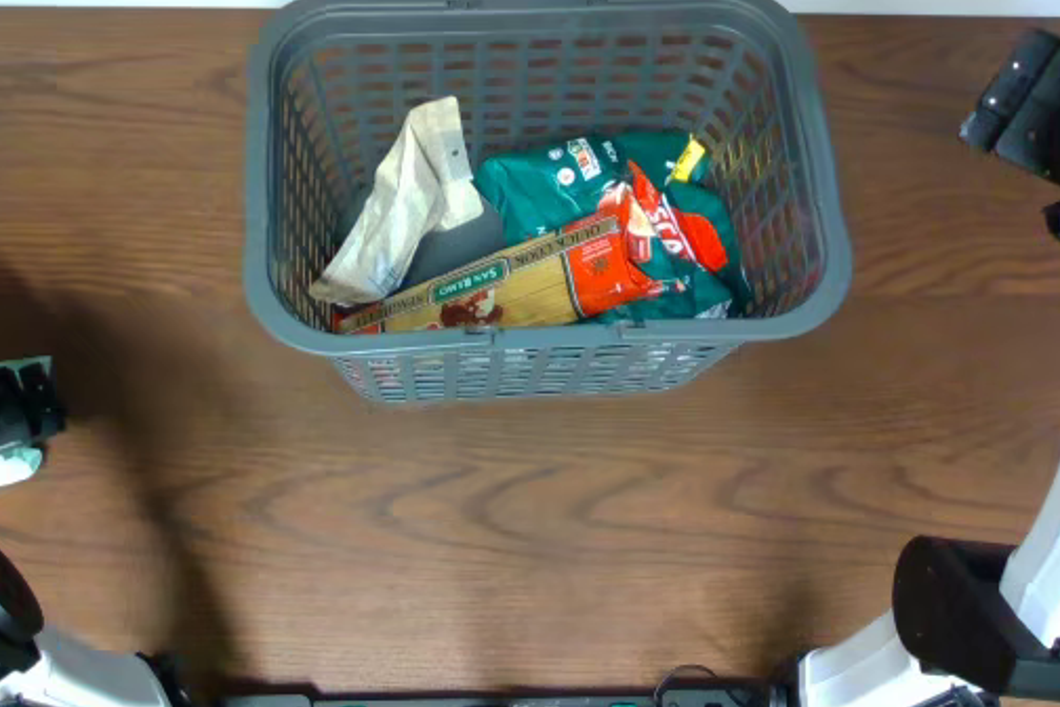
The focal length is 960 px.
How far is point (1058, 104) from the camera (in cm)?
50.4
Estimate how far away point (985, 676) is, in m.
0.42
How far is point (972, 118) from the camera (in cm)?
54.7
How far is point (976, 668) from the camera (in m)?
0.43
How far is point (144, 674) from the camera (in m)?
0.68
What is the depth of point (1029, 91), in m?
0.51
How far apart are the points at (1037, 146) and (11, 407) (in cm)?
77.0
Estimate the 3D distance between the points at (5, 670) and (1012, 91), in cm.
61.7
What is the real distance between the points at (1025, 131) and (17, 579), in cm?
58.8
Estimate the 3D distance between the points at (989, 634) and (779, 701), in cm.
30.9
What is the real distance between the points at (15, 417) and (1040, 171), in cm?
76.6
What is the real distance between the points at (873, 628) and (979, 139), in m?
0.30
